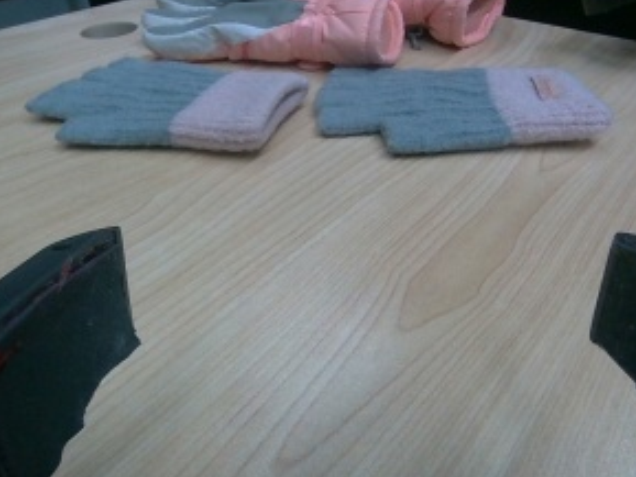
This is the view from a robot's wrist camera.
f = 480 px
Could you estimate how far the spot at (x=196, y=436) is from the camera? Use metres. About 0.133 m.
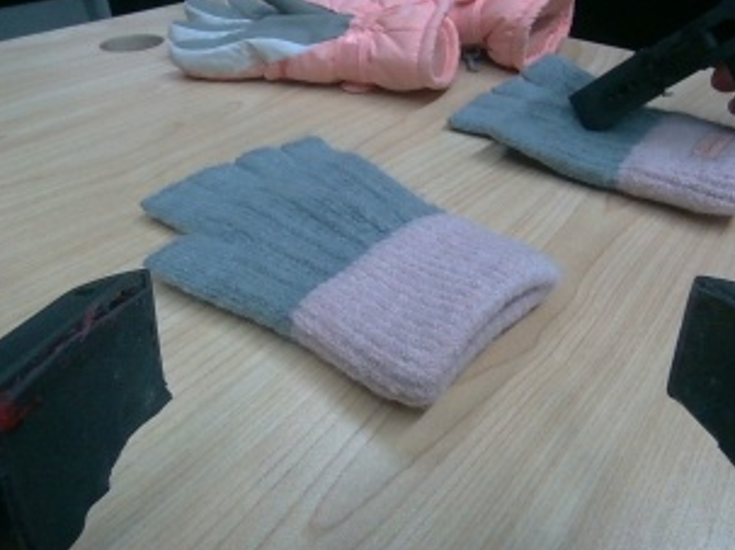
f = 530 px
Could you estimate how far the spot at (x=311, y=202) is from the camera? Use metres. About 0.217 m.
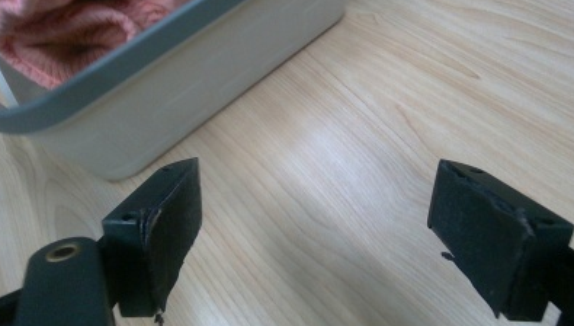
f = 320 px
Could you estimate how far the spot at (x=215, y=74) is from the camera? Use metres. About 0.210 m.
